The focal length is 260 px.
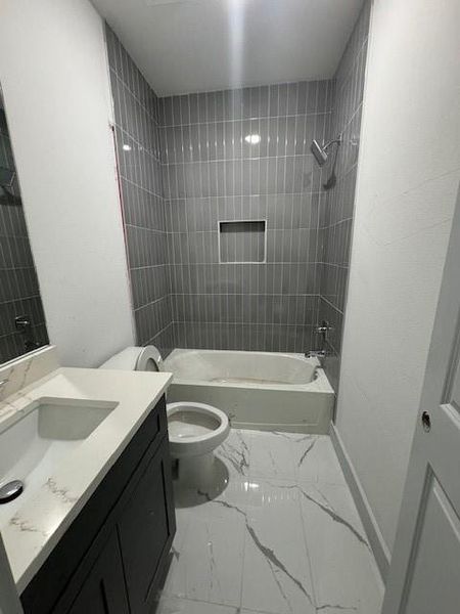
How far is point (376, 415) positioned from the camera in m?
1.21

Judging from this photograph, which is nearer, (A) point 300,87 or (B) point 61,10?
(B) point 61,10

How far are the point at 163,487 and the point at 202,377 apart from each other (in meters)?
1.55

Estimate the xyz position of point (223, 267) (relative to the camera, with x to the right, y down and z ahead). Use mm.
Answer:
(-62, -368, 2455)

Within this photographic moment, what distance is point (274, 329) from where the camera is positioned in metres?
2.53

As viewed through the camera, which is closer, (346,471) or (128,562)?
(128,562)

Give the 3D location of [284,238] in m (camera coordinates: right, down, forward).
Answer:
(0.49, -0.60, 2.33)

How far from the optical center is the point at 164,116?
223cm

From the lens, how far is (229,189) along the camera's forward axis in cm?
229

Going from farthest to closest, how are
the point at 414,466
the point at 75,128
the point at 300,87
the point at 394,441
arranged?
the point at 300,87 → the point at 75,128 → the point at 394,441 → the point at 414,466

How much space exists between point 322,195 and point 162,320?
5.75 ft

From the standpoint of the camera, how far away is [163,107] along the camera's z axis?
221 centimetres

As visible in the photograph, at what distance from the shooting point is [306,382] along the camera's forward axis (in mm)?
2322

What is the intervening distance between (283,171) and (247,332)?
1459mm

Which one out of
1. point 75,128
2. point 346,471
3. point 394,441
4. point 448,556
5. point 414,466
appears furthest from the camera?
point 346,471

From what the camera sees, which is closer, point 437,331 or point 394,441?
point 437,331

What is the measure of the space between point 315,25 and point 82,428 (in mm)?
2356

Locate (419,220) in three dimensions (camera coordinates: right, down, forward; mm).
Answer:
(658, -300, 910)

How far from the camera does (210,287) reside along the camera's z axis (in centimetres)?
251

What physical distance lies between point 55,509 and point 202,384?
5.04 feet

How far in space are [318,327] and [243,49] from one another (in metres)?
2.02

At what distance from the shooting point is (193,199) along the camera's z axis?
7.72ft

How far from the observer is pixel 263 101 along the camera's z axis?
209 cm
